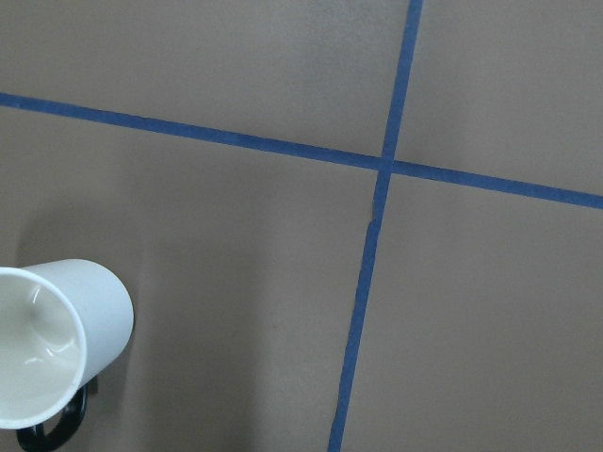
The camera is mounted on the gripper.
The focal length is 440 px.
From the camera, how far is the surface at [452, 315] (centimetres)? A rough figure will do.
34

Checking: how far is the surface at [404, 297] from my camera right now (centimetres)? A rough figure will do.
34

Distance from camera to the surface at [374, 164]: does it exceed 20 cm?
Yes.

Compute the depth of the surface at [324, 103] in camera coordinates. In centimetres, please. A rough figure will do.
33

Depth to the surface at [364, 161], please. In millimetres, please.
333

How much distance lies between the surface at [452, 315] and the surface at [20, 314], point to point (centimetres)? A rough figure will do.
33

